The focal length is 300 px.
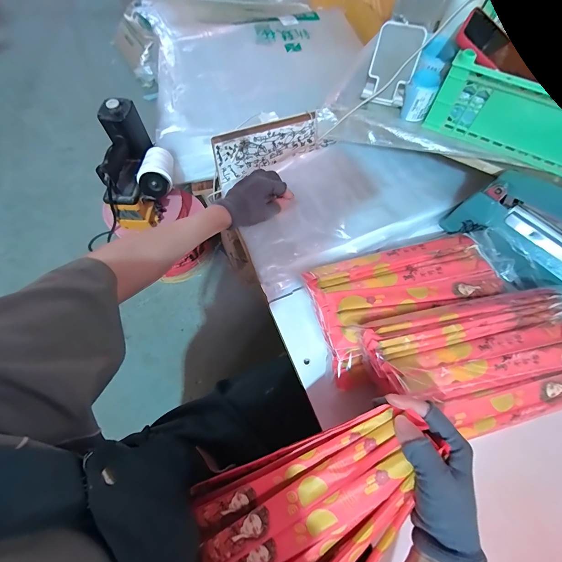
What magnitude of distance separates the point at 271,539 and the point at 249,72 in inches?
37.01

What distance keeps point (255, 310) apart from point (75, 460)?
2.488 feet

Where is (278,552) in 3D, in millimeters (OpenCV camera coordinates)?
(-2, 260, 291)

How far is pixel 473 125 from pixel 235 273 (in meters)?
0.73

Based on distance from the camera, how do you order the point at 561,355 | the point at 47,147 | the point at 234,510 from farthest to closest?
the point at 47,147
the point at 561,355
the point at 234,510

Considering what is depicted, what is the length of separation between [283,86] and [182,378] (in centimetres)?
86.2

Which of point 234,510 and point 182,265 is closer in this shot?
point 234,510

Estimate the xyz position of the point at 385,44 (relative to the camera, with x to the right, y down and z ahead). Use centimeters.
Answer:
(15.7, -35.8, 45.7)

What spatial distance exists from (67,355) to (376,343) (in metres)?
0.32

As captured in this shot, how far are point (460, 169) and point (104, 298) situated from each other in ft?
2.04

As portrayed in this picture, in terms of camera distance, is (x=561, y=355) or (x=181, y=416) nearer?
(x=561, y=355)

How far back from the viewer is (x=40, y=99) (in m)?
1.30

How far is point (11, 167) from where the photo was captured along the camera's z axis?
1179 mm

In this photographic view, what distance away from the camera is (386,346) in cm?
37.3

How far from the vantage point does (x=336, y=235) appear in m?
0.50

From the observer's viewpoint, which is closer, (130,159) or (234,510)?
(234,510)

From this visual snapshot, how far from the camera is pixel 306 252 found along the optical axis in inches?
19.22

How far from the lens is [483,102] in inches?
16.93

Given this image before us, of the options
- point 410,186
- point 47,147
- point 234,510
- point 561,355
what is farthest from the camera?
point 47,147

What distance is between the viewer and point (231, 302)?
970mm

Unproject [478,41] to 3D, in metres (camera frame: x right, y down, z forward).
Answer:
(0.313, -0.381, 0.482)

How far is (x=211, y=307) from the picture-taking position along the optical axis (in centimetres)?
97.1

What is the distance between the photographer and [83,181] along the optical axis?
3.812 feet
